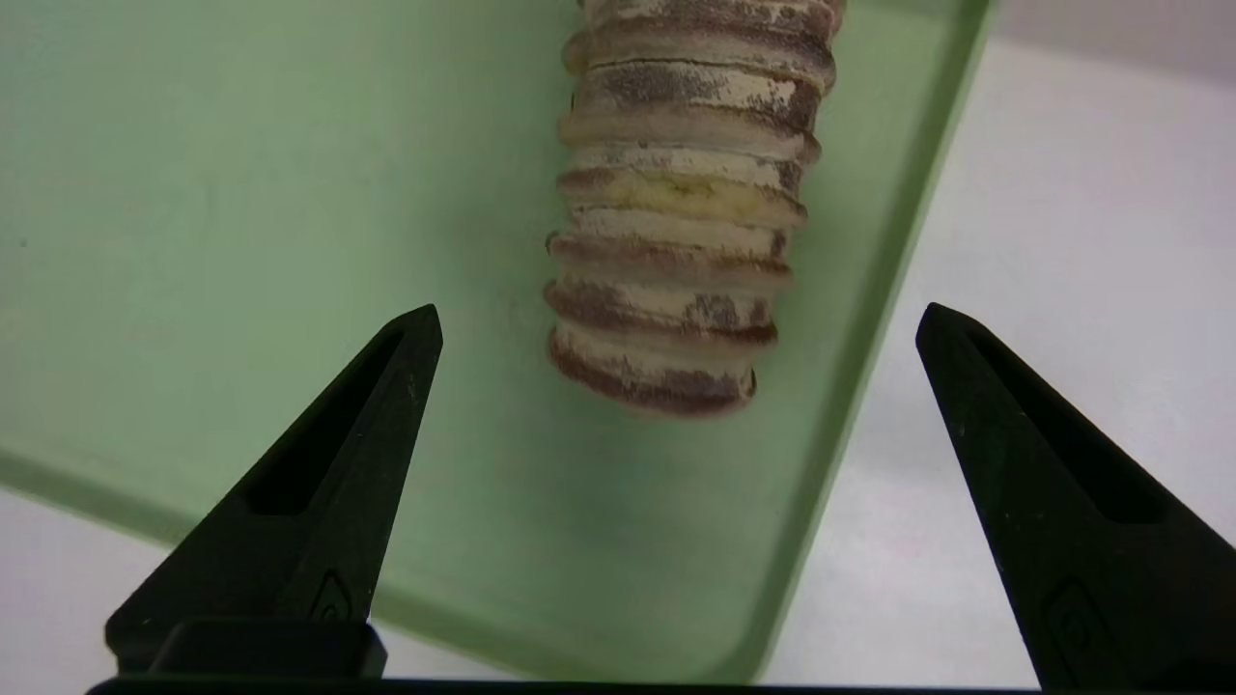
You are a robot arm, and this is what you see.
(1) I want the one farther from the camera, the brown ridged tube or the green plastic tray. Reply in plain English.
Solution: the green plastic tray
